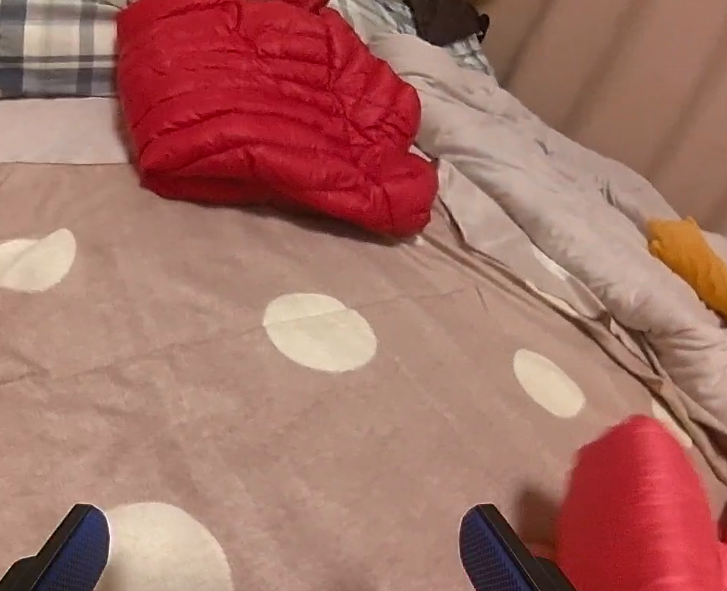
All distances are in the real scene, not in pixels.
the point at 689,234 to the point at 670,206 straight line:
55.3 centimeters
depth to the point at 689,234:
66.2 centimeters
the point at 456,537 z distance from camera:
20.4 centimeters
